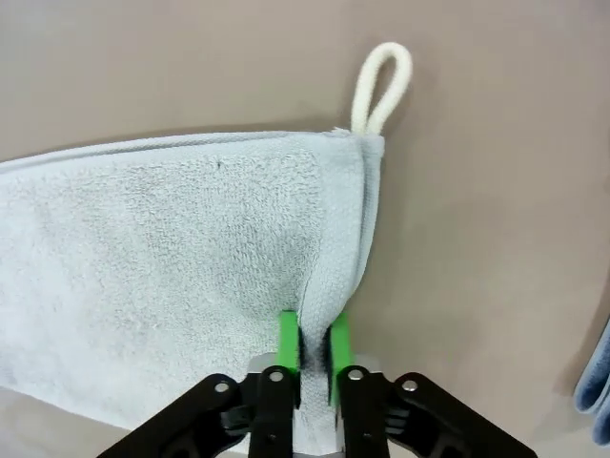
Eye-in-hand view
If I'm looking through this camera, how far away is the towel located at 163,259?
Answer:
145 mm
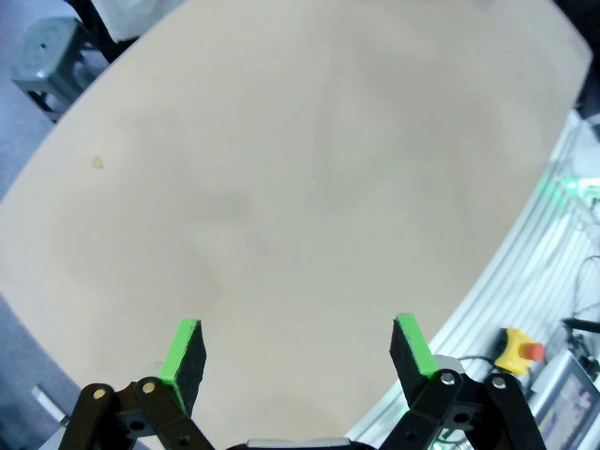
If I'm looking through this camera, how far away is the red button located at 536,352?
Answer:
497 mm
